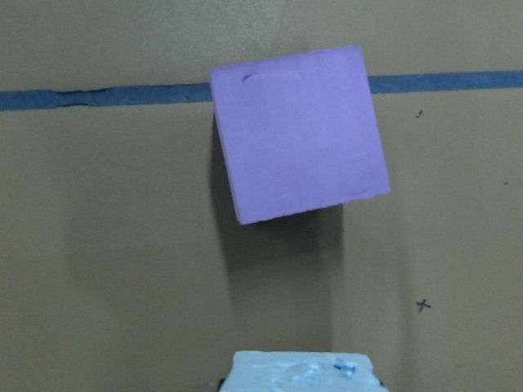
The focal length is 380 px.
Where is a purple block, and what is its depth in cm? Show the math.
Pixel: (298, 132)
Opposite edges: (223, 148), (375, 116)
Size in the image = √((375 − 223)² + (148 − 116)²) = 155 px
Actual size ≈ 6.0 cm
Depth = focal length × actual size ÷ size in the image = 380 × 6.0 ÷ 155 = 14.7 cm
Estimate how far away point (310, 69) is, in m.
0.145
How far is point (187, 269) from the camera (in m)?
0.196
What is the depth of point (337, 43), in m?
0.208
